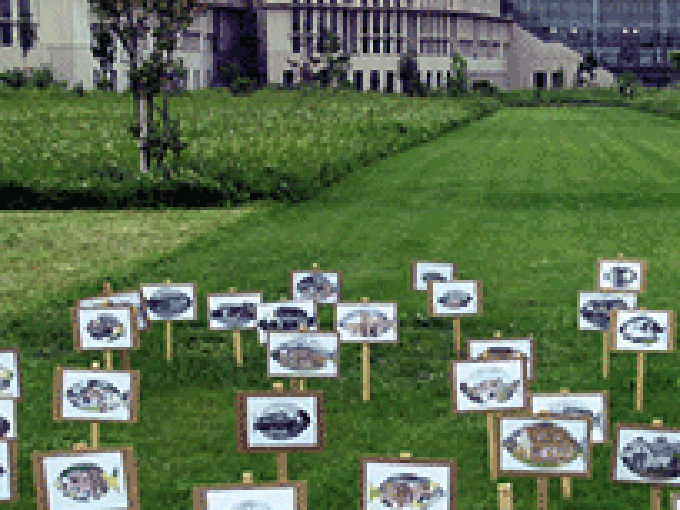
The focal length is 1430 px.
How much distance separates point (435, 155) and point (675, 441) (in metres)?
36.1

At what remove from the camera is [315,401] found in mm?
8278

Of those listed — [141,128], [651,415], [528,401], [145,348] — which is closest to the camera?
[528,401]

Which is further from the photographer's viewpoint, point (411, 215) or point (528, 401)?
point (411, 215)

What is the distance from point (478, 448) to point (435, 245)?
11.5 metres

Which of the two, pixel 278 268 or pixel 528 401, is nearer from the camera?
pixel 528 401

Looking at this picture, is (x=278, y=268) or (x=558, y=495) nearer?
(x=558, y=495)

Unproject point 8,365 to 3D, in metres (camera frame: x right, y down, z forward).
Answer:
(-2.14, 0.73, 9.87)

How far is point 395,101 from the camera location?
7636cm

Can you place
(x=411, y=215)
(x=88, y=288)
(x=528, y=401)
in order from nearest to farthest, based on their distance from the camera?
1. (x=528, y=401)
2. (x=88, y=288)
3. (x=411, y=215)

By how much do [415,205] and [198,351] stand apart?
1446cm

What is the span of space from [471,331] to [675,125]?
57440mm

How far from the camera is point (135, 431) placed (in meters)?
11.1

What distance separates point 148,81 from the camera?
2845 cm

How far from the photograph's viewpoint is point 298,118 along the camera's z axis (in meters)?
51.7

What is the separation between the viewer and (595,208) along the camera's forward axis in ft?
89.3

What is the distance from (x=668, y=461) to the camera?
7472 millimetres

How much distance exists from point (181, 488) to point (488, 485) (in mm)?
2003

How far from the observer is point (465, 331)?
48.0ft

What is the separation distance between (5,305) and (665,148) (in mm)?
33242

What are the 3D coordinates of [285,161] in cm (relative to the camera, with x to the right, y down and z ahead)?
(-115, -203, 3196)

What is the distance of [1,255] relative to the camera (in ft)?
71.8

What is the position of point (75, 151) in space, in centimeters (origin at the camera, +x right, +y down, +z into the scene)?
(-608, -240, 3501)
